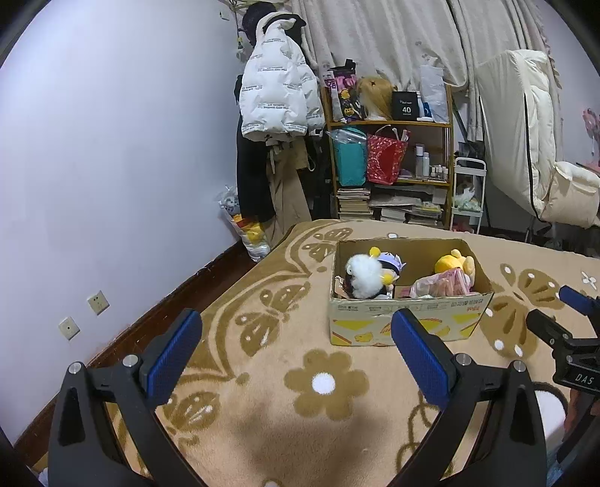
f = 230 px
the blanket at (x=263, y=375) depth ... 298 mm
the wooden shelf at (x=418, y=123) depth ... 947 mm
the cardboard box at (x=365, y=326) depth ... 297 mm
